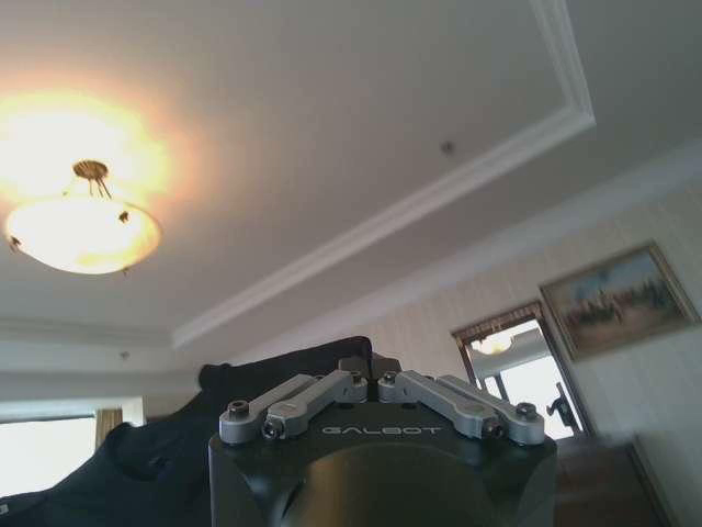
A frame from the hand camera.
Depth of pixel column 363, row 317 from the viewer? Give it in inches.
Roughly 141.3 in.
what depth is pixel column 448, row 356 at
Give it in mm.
Roughly 3154 mm.
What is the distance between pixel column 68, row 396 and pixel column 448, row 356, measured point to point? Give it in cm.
Roughly 302.7 cm.
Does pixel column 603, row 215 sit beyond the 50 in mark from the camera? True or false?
True.
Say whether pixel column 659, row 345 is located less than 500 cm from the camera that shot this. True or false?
True.
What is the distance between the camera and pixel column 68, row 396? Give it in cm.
Roughly 343.7 cm.
